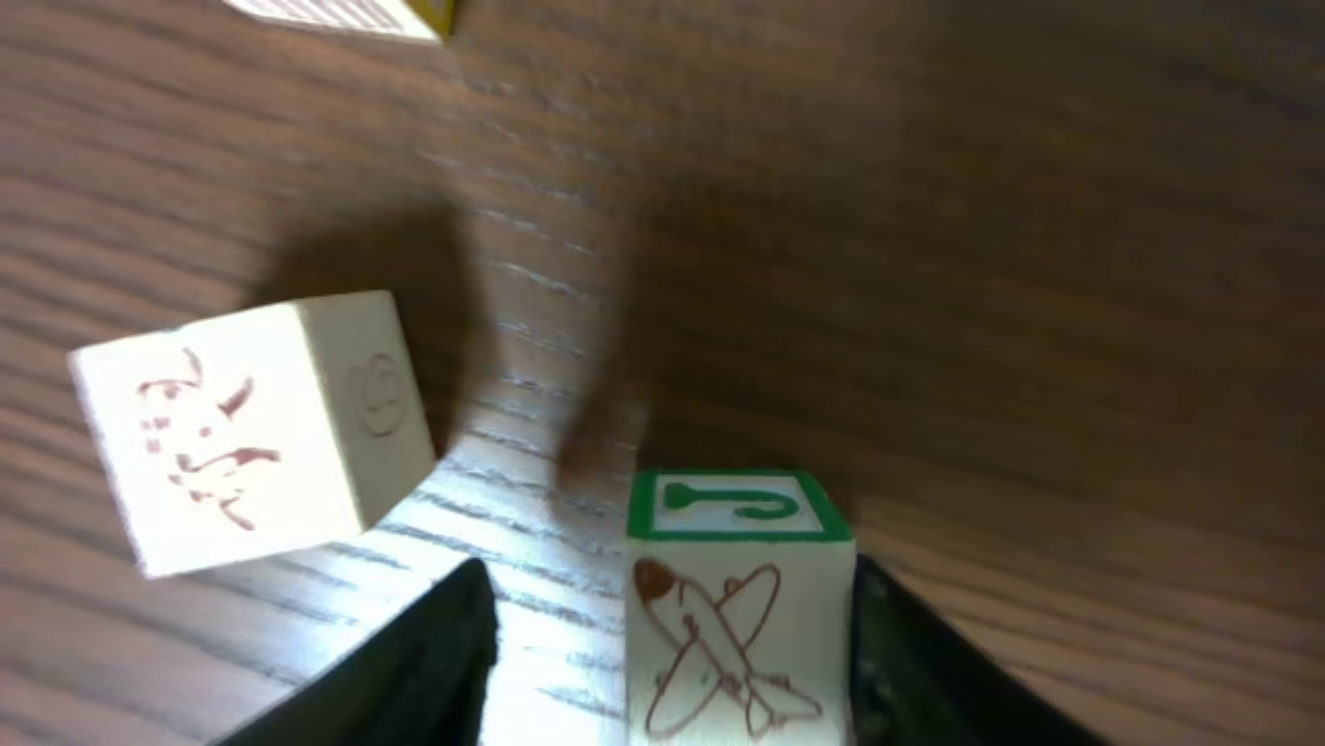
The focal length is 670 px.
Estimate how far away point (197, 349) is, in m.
0.08
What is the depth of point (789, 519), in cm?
9.3
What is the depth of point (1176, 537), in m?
0.12
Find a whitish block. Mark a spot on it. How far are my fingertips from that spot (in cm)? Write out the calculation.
Where the fingertips would meet: pixel (654, 617), depth: about 9.5 cm
Whitish block: pixel (255, 411), depth: about 8.1 cm
Ahead = object depth - fingertip depth = 8.1 - 9.5 = -1.4 cm
Right of the fingertips: about -4.8 cm
Down from the fingertips: about -3.0 cm
Straight-line distance = sqrt(ahead^2 + right^2 + down^2) = sqrt((-1.4)^2 + (-4.8)^2 + (-3.0)^2) = 5.8 cm
